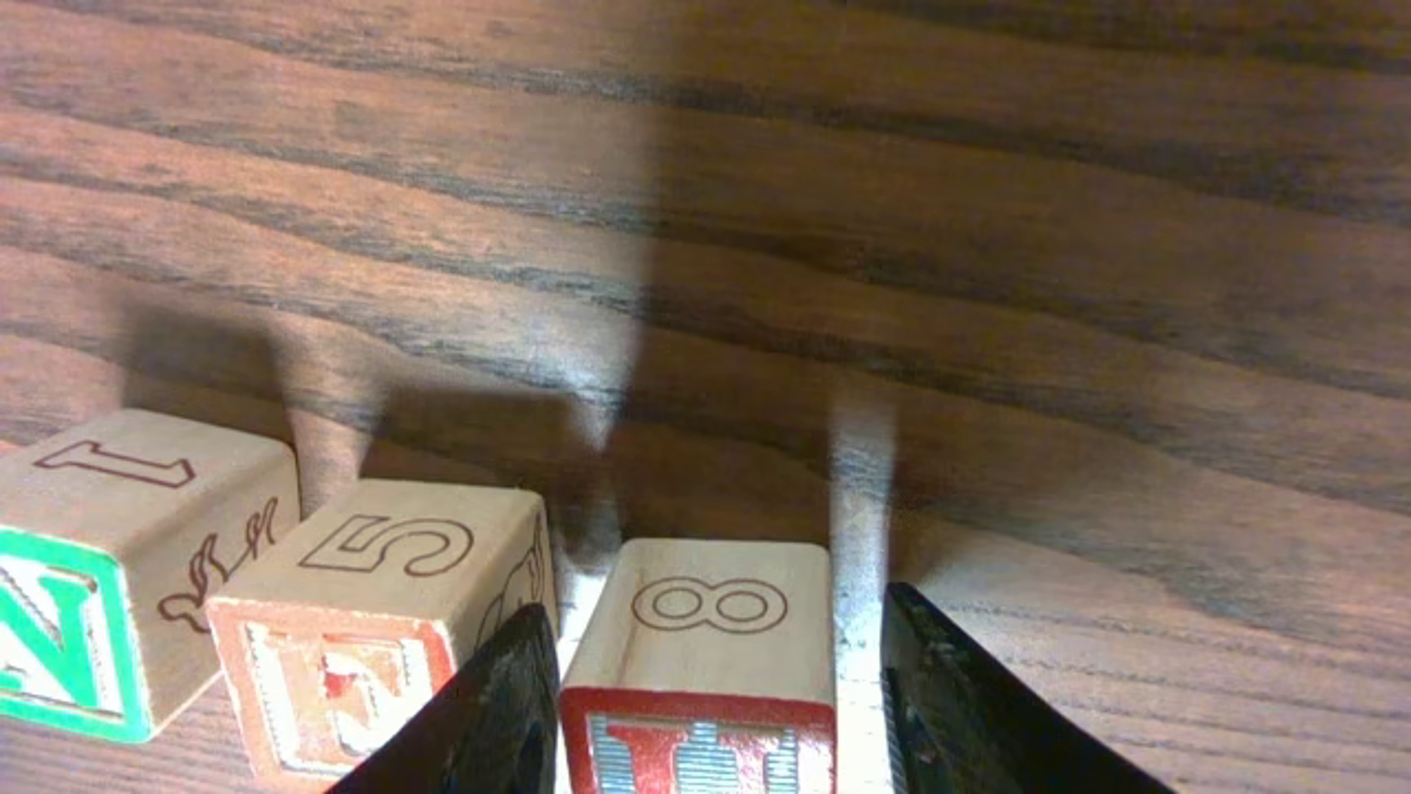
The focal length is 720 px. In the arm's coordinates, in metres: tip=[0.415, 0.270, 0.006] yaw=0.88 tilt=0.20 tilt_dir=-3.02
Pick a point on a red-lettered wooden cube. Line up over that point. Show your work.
Red-lettered wooden cube: pixel (697, 684)
Where the gripper would land: (697, 656)
Error right in the image: about 0.003 m
Error up in the image: about 0.009 m, ignoring height (the point only appears below the landing spot because of the viewpoint)
Image right, in the arm's axes = (cos(yaw), sin(yaw)) = (cos(0.88), sin(0.88)) = (0.637, 0.771)
Image up, in the arm's axes = (-sin(yaw), cos(yaw)) = (-0.771, 0.637)
Move = error right * image right + error up * image up = 0.003 * (0.637, 0.771) + 0.009 * (-0.771, 0.637) = (-0.005, 0.008) m
Target = tip + move = (0.415, 0.270) + (-0.005, 0.008) = (0.410, 0.278) m
Distance to move = sqrt((-0.005)^2 + 0.008^2) = 0.009 m
Lined up before moving (within 0.02 m)? 0.009 < 0.02, so yes
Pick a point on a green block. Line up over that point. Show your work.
Green block: pixel (71, 682)
Where the gripper would land: (697, 656)
Error right in the image: about -0.075 m
Error up in the image: about 0.001 m
Image right, in the arm's axes = (cos(yaw), sin(yaw)) = (cos(0.88), sin(0.88)) = (0.637, 0.771)
Image up, in the arm's axes = (-sin(yaw), cos(yaw)) = (-0.771, 0.637)
Move = error right * image right + error up * image up = -0.075 * (0.637, 0.771) + 0.001 * (-0.771, 0.637) = (-0.049, -0.057) m
Target = tip + move = (0.415, 0.270) + (-0.049, -0.057) = (0.366, 0.213) m
Distance to move = sqrt((-0.049)^2 + (-0.057)^2) = 0.075 m
Lined up before moving (within 0.02 m)? 0.075 >= 0.02, so no
